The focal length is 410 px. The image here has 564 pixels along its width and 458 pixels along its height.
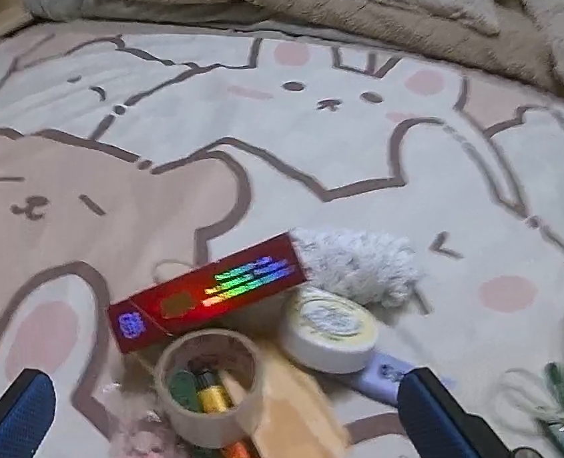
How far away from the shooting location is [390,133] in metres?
0.373

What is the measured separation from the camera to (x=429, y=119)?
39.9 centimetres

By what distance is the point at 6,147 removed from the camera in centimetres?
33.7

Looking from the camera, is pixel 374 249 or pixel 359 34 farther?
pixel 359 34

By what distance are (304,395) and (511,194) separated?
0.259m

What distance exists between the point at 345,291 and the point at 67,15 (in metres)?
0.717

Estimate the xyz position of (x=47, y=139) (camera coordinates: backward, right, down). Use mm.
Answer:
(-349, -227, -92)

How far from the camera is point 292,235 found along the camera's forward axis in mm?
240

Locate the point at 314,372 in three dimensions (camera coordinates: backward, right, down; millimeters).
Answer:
(-207, 18, 75)

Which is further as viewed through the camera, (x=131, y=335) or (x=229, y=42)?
(x=229, y=42)

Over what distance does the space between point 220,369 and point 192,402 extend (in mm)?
22

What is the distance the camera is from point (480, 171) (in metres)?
0.337

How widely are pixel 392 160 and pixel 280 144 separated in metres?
0.098

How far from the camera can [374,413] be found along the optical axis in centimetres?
18.9

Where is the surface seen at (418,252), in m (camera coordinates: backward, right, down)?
(-0.266, 0.092, 0.015)

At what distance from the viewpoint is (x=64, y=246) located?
0.260 metres

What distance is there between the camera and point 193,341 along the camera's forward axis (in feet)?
0.546

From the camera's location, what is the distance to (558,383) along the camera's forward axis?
18.6 centimetres

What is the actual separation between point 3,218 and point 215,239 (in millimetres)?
176

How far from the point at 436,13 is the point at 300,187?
1.462ft

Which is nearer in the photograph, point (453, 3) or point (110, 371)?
point (110, 371)

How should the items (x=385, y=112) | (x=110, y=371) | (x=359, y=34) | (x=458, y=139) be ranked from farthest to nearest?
1. (x=359, y=34)
2. (x=385, y=112)
3. (x=458, y=139)
4. (x=110, y=371)

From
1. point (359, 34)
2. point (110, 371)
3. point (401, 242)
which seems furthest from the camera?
point (359, 34)
